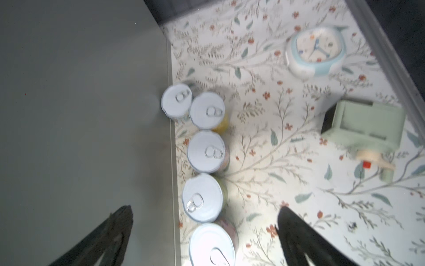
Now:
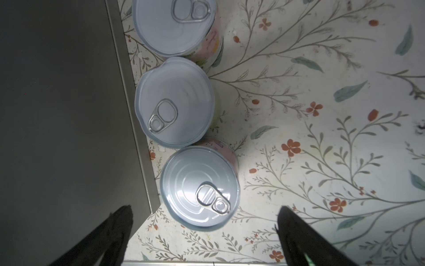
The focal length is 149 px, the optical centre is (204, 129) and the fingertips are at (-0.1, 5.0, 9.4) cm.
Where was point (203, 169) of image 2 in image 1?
[215, 238]
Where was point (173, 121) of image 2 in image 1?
[200, 206]
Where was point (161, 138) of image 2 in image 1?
[192, 216]
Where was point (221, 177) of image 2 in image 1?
[225, 246]
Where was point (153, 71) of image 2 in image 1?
[193, 178]
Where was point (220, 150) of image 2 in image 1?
[225, 227]
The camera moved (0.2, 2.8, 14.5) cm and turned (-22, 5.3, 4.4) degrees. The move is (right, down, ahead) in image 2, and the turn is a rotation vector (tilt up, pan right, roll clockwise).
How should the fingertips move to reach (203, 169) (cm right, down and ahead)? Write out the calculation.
Match in image 1: (215, 238)
Lens distortion: small
With the camera's turn undone = (215, 238) rotated by (22, -5.3, -4.4) degrees = (205, 166)
Shift in y = 166 − 169 = -3 px, too small to triangulate
Depth by eye ≈ 13.1 cm
Right of the camera ≈ -0.1 cm
Down from the camera ≈ 3.2 cm
From the fingertips = (right, down, depth) − fingertips = (-0.1, 3.2, 13.1) − (-0.1, 5.0, 9.4) = (0.0, -1.8, 3.7) cm
If I closed now, would that point be between the fingertips? no
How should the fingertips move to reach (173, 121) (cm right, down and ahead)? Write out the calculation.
Match in image 1: (200, 206)
Lens distortion: small, but non-square pixels can throw off triangulation
Depth by eye ≈ 13.5 cm
Right of the camera = (x − centre x) × depth / focal length = (173 − 204) × 13.5 / 149 = -2.8 cm
Down from the camera = (y − centre y) × depth / focal length = (121 − 129) × 13.5 / 149 = -0.7 cm
From the fingertips = (right, down, depth) − fingertips = (-2.8, -0.7, 13.5) − (-0.1, 5.0, 9.4) = (-2.7, -5.7, 4.1) cm
If I closed now, would that point be between the fingertips? no
